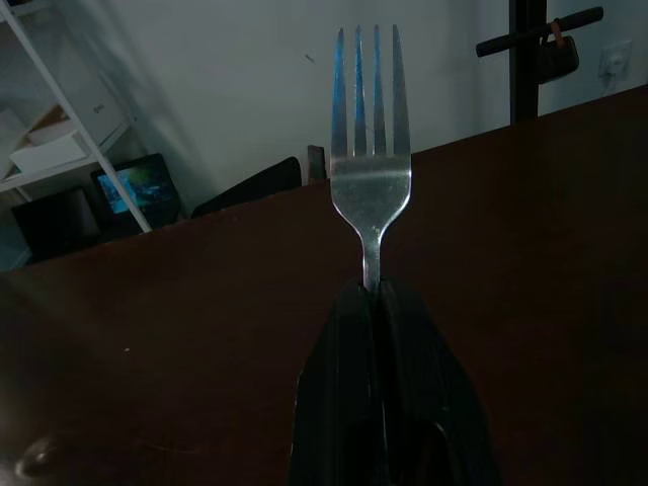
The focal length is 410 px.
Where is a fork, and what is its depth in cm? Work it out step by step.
Pixel: (370, 184)
Edge pixels: (331, 160), (410, 160)
Span in pixels = 410 - 331 = 79 px
Physical span ~ 2.3 cm
Depth = focal length * physical span / span in pixels = 410 * 2.3 / 79 = 11.9 cm
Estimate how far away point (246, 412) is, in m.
0.26
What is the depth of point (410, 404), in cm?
6.5
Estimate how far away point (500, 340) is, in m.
0.24
